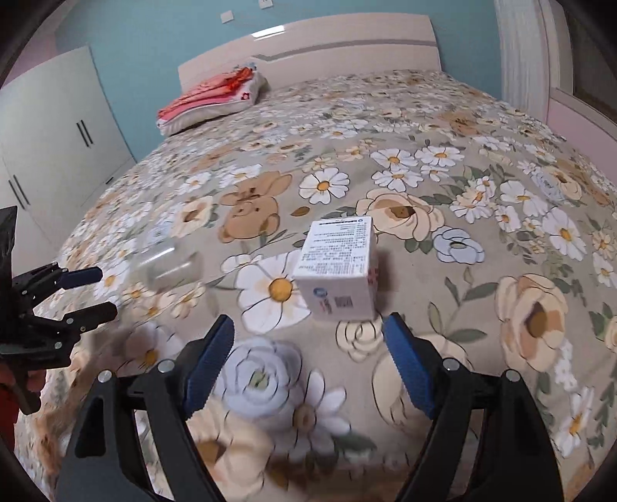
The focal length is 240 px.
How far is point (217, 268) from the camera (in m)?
0.222
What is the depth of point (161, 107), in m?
1.339
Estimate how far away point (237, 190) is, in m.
0.325
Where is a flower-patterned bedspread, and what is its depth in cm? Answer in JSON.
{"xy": [496, 224], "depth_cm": 18.3}
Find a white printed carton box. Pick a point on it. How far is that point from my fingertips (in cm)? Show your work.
Where the fingertips would meet: at (313, 321), depth ~ 12.9 cm
White printed carton box: at (335, 272), depth ~ 12.7 cm
Ahead = object depth - fingertip depth = 12.7 - 12.9 = -0.2 cm
Right of the fingertips ~ 1.2 cm
Down from the fingertips ~ -2.8 cm
Distance = sqrt(ahead**2 + right**2 + down**2) = sqrt((-0.2)**2 + 1.2**2 + (-2.8)**2) = 3.1 cm
